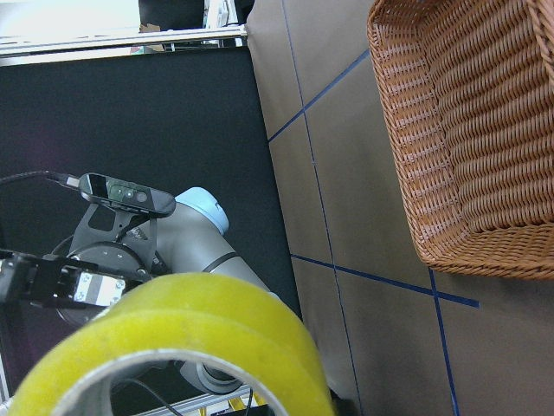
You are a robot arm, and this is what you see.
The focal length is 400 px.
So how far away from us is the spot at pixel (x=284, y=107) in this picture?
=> 114.0 centimetres.
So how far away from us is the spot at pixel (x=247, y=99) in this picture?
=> 139.2 centimetres.
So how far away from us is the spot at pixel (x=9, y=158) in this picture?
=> 123.2 centimetres.
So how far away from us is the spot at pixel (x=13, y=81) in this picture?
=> 123.7 centimetres.
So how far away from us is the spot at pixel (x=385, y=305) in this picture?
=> 77.7 centimetres.
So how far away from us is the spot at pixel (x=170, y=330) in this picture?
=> 10.2 centimetres.
